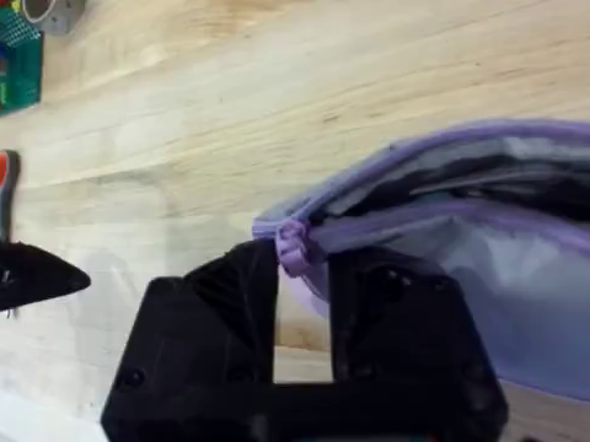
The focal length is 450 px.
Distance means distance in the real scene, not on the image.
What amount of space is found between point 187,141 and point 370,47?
16.6cm

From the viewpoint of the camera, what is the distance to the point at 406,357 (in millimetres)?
113

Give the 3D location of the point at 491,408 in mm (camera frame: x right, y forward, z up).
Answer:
(42, 97, -40)

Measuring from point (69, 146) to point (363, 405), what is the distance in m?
0.46

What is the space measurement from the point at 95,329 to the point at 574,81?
414mm

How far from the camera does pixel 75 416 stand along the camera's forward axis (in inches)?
16.79

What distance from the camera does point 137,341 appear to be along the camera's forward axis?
12.2 centimetres

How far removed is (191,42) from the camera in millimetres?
369

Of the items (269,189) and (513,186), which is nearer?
(513,186)

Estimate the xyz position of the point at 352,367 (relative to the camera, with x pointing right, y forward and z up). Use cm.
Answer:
(1.4, 11.2, -3.6)

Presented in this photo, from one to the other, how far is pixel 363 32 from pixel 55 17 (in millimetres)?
357

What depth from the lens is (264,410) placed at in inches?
3.75

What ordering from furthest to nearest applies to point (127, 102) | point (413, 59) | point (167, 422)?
1. point (127, 102)
2. point (413, 59)
3. point (167, 422)

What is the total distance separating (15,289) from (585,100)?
0.27 metres

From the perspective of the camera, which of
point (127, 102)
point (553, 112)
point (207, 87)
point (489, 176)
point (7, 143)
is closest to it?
point (489, 176)

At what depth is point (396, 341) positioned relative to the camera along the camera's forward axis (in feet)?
0.39

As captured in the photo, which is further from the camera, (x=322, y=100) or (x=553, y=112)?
(x=322, y=100)

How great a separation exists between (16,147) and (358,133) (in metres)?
0.46

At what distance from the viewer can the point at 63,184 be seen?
1.540ft

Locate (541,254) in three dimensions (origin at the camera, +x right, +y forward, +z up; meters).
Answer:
(0.101, 0.185, -0.014)

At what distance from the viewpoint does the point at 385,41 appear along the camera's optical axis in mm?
269

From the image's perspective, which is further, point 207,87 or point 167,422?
point 207,87

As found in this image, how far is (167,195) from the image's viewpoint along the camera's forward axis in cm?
37.2
